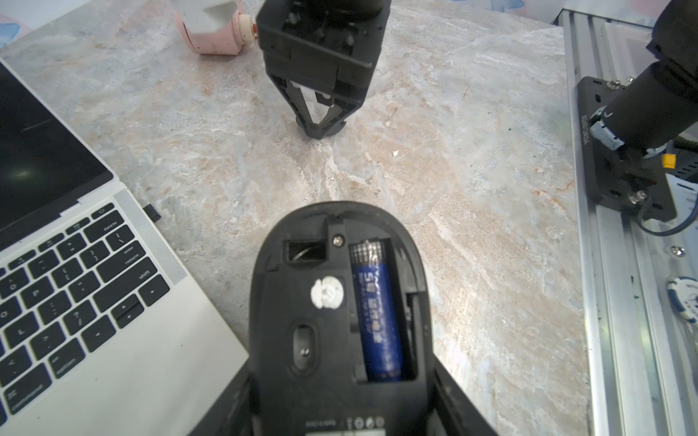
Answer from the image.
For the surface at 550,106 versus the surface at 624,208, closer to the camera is the surface at 624,208.
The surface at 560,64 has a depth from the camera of 356 millimetres.
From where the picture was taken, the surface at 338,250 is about 76 millimetres away.
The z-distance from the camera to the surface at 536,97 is 318 millimetres.
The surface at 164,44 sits 338 millimetres from the camera.
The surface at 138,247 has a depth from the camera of 191 millimetres.
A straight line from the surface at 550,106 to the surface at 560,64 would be 103 millimetres long.
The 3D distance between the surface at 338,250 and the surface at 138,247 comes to 197 millimetres.
